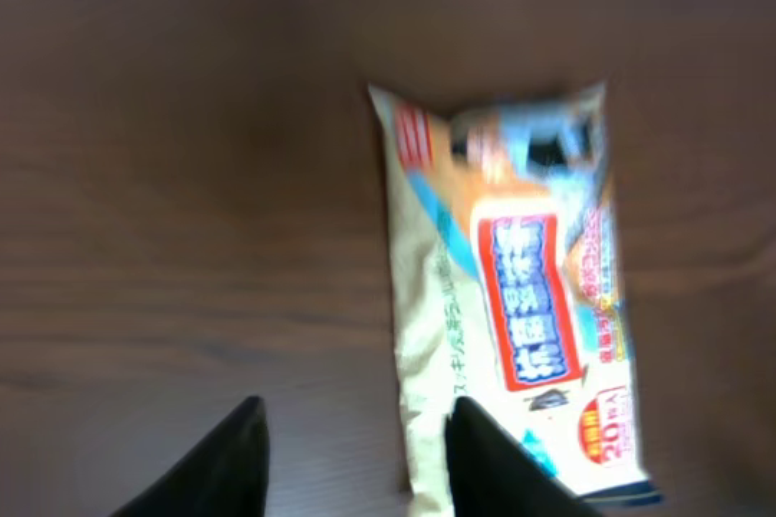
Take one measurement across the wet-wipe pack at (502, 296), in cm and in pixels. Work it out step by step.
Real size ≈ 11.1 cm
Edge pixels: (394, 307), (620, 286)
Size in the image = √((620 - 394)² + (307 - 286)²) = 227 px
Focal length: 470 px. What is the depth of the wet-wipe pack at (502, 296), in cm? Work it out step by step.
Depth = focal length · real size / size in the image = 470 · 11.1 / 227 = 23.0 cm
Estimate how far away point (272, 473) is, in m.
0.222
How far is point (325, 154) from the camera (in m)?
0.240
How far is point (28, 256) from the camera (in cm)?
20.8
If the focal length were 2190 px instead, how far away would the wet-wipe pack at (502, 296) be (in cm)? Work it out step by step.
Depth = focal length · real size / size in the image = 2190 · 11.1 / 227 = 107.1 cm
